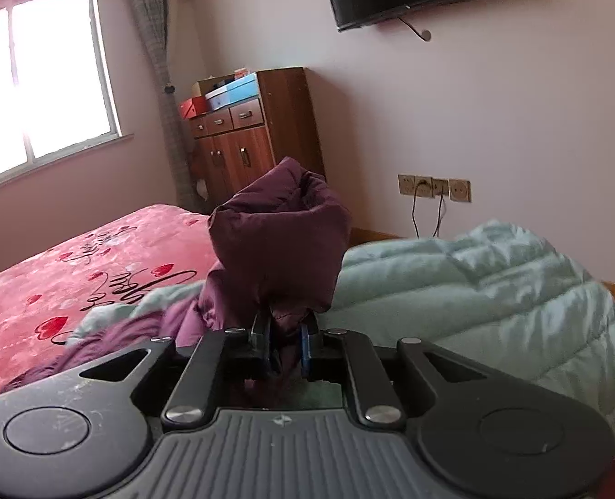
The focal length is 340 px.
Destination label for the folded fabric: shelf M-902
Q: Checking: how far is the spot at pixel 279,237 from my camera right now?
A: The depth is 0.11 metres.
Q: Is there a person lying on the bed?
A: No
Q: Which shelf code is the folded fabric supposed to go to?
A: The folded fabric should go to shelf M-902.
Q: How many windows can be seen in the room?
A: One
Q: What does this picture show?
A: A black gripper holds up a bunched piece of dark maroon fabric over a bed with a pale green quilted cover and red patterned bedding, with a wooden cabinet and a bright window behind.
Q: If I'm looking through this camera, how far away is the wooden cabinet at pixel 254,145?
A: Depth: 1.52 metres.
